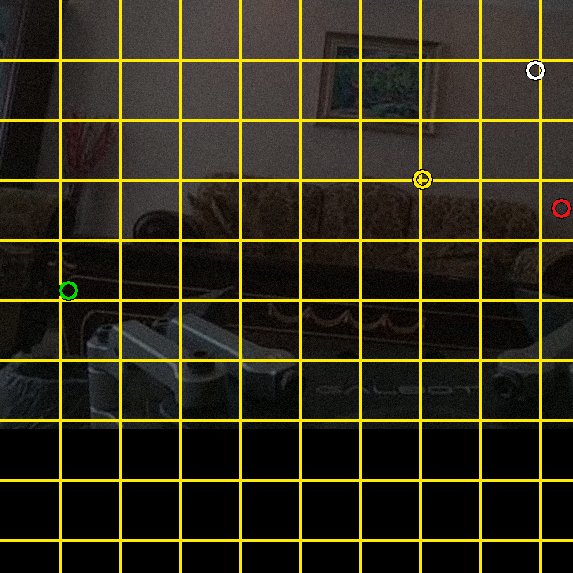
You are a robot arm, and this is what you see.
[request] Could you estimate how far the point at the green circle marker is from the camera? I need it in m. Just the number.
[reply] 1.80
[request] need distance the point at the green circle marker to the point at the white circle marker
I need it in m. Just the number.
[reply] 3.26
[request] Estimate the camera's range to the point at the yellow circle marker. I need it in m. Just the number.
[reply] 3.81
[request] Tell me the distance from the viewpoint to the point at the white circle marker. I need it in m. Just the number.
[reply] 3.78
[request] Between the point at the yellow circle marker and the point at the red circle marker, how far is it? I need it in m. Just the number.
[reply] 0.92
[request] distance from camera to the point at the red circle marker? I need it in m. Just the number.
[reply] 3.69
